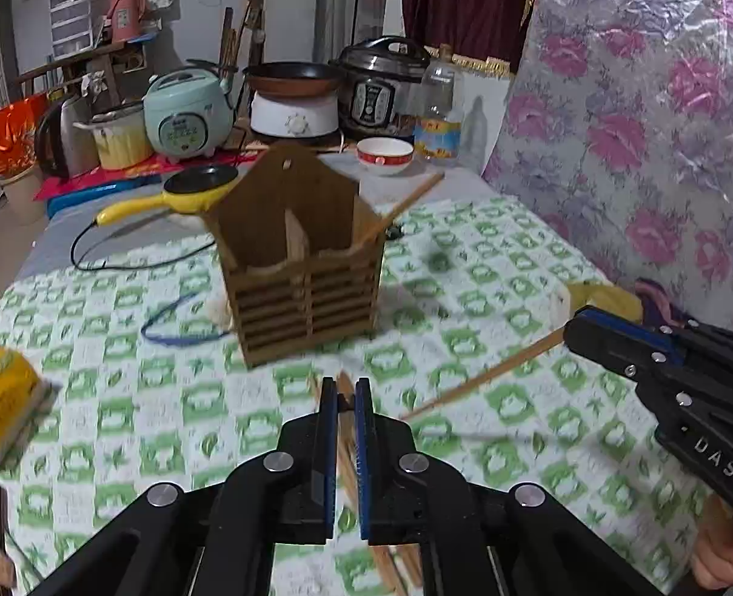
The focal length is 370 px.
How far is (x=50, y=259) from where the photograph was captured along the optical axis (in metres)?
0.48

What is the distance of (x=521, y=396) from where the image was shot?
34.9 centimetres

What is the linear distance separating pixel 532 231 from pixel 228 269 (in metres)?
0.54

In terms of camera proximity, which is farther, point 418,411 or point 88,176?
point 88,176

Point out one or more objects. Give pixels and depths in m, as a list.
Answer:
- counter [151,300]: 0.418 m
- slatted wooden utensil holder [305,272]: 0.316 m

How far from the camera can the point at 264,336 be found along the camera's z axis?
1.122 ft

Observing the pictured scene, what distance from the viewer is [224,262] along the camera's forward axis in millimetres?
274

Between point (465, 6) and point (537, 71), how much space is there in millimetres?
333

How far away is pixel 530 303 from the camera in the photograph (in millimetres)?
465

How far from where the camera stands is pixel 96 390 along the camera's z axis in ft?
0.99

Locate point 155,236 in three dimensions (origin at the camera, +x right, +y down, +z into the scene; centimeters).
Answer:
(-35.0, -10.3, 54.4)

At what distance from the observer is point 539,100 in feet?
2.04

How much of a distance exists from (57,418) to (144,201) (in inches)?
17.00

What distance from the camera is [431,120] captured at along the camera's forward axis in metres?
0.76

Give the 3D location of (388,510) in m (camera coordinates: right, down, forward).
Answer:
(0.005, 0.043, 0.067)

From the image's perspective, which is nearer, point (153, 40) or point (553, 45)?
point (553, 45)

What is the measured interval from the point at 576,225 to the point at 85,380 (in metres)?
0.83

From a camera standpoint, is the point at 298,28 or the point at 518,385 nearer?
the point at 518,385
